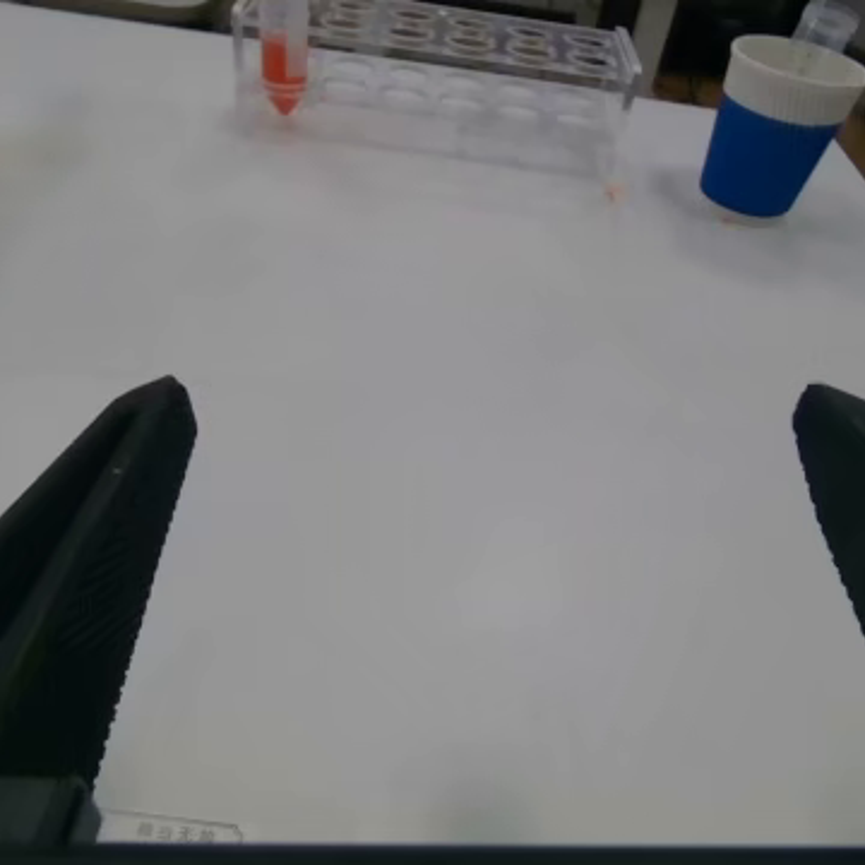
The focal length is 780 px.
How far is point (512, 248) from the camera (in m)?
0.435
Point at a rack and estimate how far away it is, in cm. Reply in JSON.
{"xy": [467, 44], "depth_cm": 48.0}
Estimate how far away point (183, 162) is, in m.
0.462
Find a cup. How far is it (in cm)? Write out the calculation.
Location: (777, 121)
Edges: (717, 114), (832, 141)
Size in the image = √((832 − 717)² + (141 − 114)²) = 118 px
Real size ≈ 6.6 cm
Distance = focal length × real size ÷ size in the image = 780 × 6.6 ÷ 118 = 43.6 cm
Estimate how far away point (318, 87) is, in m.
0.499
